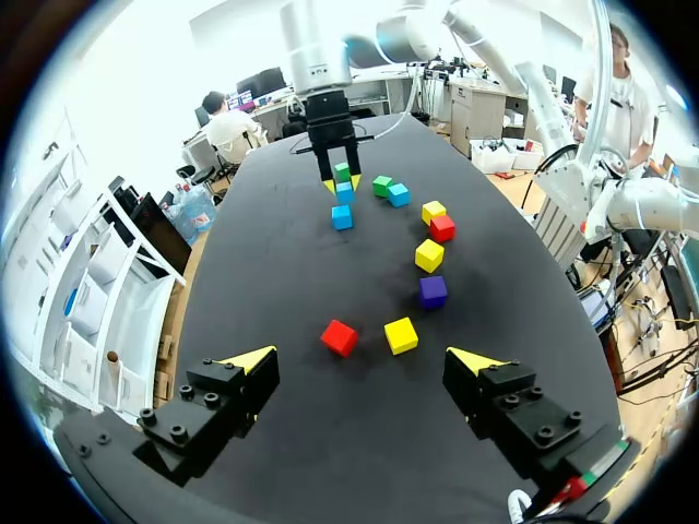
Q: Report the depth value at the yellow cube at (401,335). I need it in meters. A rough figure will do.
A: 0.25 m
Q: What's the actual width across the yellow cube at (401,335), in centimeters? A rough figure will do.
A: 3 cm
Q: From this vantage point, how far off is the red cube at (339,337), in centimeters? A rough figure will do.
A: 25 cm
